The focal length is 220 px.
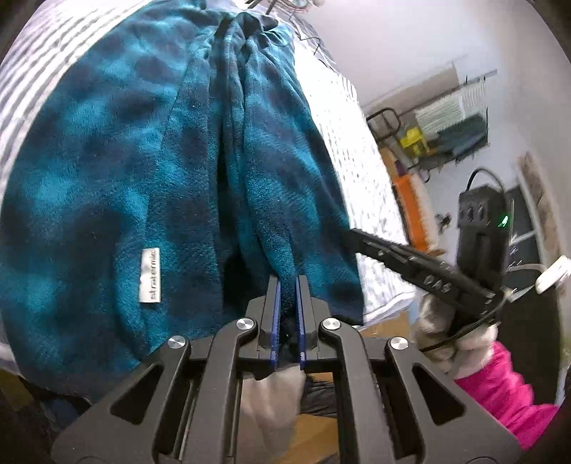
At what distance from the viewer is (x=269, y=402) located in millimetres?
333

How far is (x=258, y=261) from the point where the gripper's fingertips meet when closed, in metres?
0.026

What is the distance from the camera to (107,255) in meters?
0.080

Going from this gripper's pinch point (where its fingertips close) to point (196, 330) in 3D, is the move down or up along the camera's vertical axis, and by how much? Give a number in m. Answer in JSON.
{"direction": "down", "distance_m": 0.023}

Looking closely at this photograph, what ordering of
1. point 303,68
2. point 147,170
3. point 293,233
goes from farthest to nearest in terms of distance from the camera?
point 303,68, point 293,233, point 147,170

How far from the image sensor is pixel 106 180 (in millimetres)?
86

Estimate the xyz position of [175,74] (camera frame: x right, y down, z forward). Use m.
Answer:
(-0.098, -0.134, 0.141)

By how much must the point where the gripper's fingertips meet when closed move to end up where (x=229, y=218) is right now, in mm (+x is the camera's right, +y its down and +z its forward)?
(-40, -40, 21)

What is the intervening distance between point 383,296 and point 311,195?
0.299 meters

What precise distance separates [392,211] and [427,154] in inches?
93.93

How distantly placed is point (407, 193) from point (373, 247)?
1.802 m

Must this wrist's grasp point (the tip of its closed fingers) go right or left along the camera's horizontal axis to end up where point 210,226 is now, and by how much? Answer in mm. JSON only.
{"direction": "left", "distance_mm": 46}

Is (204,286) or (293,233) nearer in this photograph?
(204,286)

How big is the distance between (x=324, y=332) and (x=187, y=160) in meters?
0.129

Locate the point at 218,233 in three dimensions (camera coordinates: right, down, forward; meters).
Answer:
(-0.046, 0.004, 0.141)

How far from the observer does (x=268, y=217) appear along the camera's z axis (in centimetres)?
15.0

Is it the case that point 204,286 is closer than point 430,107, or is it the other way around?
point 204,286

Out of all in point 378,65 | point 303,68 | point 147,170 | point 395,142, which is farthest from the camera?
point 395,142

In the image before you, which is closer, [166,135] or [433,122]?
[166,135]

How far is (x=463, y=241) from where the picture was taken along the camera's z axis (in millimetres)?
151

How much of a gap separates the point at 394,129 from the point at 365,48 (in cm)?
84.6

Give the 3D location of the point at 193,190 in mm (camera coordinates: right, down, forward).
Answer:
(-58, -22, 127)

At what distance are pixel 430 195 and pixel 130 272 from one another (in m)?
3.522

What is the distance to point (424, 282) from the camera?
0.422 feet

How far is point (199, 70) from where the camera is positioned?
0.512ft

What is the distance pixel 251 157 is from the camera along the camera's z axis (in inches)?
6.32

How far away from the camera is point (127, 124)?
0.103 m
